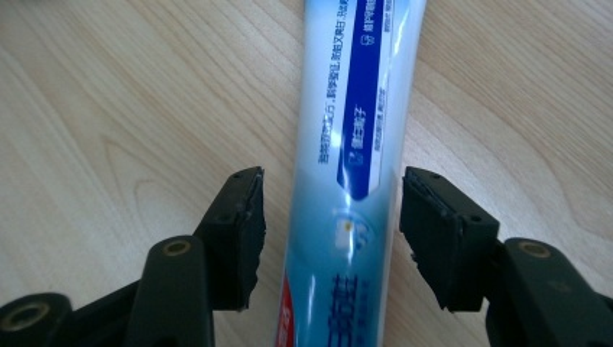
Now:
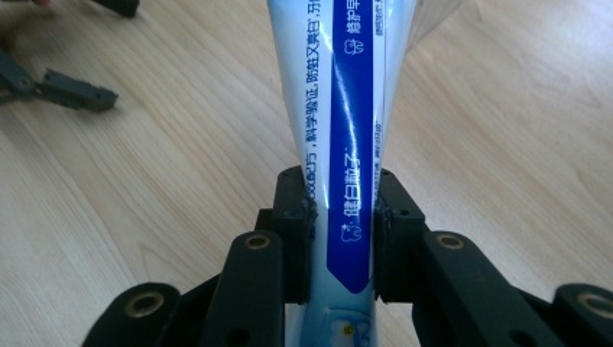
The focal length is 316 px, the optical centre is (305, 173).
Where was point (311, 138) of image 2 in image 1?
moved
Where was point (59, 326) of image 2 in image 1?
[20, 234]
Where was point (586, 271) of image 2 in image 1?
out of view
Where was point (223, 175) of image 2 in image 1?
[199, 46]
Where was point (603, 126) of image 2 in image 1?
out of view
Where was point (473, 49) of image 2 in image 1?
out of view
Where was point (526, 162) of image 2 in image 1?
out of view
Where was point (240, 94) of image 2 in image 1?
out of view
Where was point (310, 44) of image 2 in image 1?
moved
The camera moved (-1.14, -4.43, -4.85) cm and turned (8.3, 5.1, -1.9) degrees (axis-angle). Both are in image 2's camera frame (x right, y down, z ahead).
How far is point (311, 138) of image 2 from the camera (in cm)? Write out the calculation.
Same point in image 1: it moved, so can't triangulate
Estimated depth ≈ 8.3 cm
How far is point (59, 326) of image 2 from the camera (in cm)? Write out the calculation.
Same point in image 1: (20, 234)
Lens distortion: small
Without the rotation = (20, 234) rotated by (-8.3, -5.1, 1.9) degrees = (-52, 280)
Shift in x = -52 − 59 = -111 px
Pixels from centre = -52 − 305 = -357 px
Depth = (focal length × move right − pixels from centre × move ahead) ÷ shift = (316 × (-1.14) − (-357) × (-4.85)) ÷ (-111) = (-360.24 − 1731.45) ÷ (-111) = -2091.69 ÷ (-111) = 18.8 cm
